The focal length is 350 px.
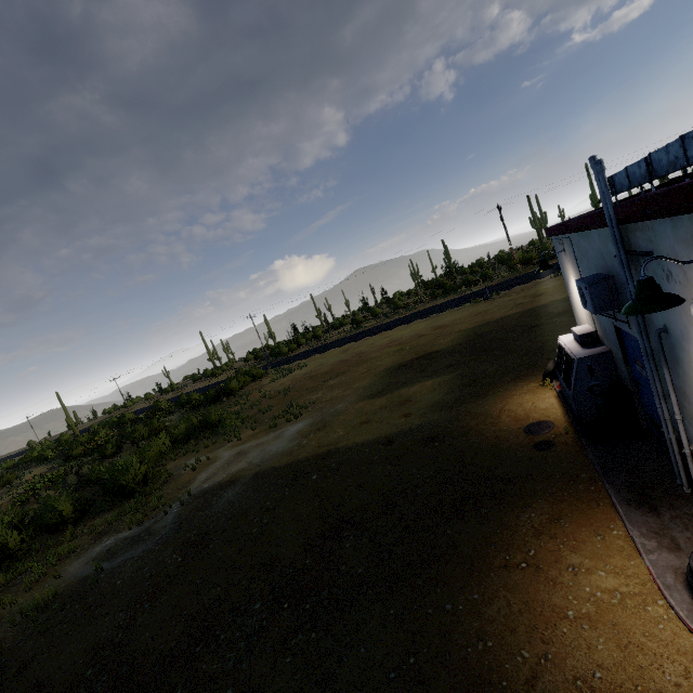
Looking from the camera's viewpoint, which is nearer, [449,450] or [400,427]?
[449,450]

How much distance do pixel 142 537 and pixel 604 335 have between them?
15.0m

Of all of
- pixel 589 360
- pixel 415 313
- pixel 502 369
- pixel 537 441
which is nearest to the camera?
pixel 589 360

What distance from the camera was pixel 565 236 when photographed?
7902 mm

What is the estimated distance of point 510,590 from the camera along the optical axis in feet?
15.7

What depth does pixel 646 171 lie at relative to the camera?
5.75 meters

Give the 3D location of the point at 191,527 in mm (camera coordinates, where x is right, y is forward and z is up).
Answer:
(-4961, 11062, -5791)

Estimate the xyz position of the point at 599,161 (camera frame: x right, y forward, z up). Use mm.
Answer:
(3244, 4445, 2369)

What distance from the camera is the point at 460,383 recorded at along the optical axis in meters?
13.7

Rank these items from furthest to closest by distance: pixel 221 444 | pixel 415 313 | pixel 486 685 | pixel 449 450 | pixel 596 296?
pixel 415 313 > pixel 221 444 > pixel 449 450 > pixel 596 296 > pixel 486 685

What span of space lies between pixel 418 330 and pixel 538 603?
1004 inches

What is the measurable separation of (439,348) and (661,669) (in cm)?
1798

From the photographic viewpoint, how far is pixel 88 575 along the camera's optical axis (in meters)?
10.8

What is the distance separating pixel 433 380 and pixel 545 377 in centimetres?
540

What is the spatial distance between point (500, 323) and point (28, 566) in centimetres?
2447

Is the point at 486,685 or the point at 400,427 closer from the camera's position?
the point at 486,685

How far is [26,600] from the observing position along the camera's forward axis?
1091 centimetres

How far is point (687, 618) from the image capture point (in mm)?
3637

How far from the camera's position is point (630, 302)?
10.8 feet

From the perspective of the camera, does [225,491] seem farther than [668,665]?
Yes

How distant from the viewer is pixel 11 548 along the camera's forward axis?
1394cm

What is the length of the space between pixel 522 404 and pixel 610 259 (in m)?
5.32

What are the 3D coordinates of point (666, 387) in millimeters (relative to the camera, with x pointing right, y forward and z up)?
(4545, 4922, -577)
